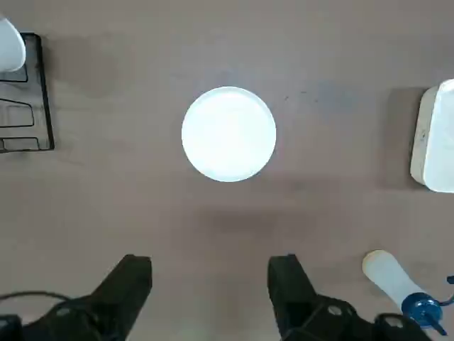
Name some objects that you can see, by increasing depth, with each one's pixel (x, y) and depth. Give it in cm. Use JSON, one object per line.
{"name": "white plastic container", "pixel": [432, 162], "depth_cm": 48.7}
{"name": "white spray bottle", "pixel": [381, 267], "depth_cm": 54.2}
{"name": "white round plate", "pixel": [228, 133], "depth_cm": 55.4}
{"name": "black dish rack", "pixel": [25, 125], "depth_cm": 56.6}

